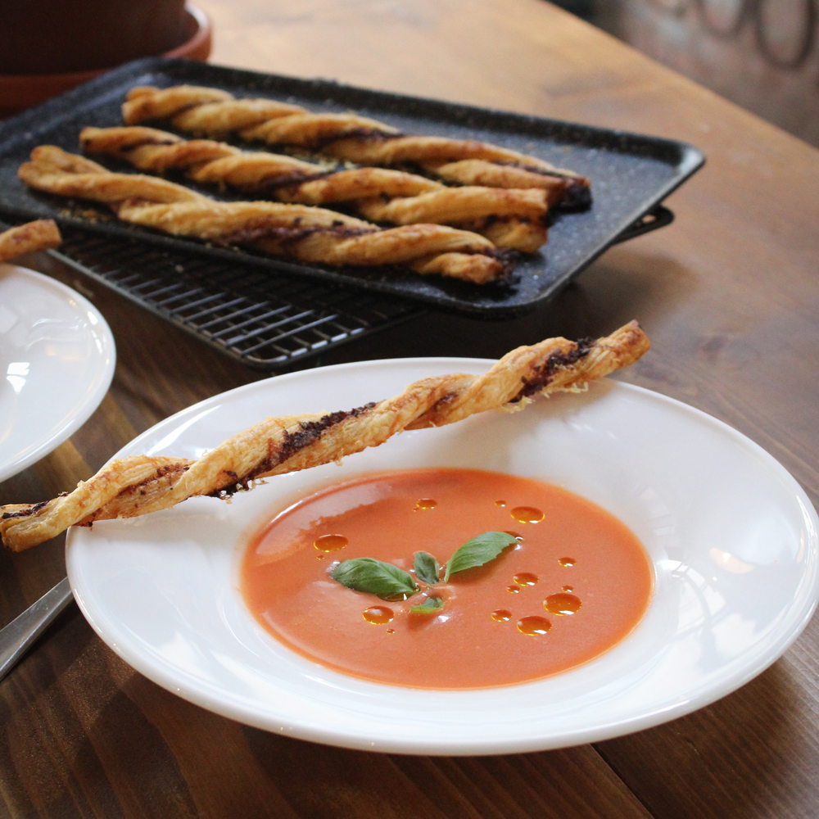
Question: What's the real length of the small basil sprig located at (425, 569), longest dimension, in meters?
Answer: Maybe 0.06 meters.

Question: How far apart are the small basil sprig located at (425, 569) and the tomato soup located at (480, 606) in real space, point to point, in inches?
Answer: 1 inch

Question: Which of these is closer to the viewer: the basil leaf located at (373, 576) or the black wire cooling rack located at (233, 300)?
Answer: The closer one is the basil leaf.

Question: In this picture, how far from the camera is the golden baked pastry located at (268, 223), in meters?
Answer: Roughly 0.62 meters.

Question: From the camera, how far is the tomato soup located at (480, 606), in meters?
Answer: It's roughly 0.41 meters from the lens.

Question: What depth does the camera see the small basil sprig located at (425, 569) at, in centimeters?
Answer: 42 centimeters.

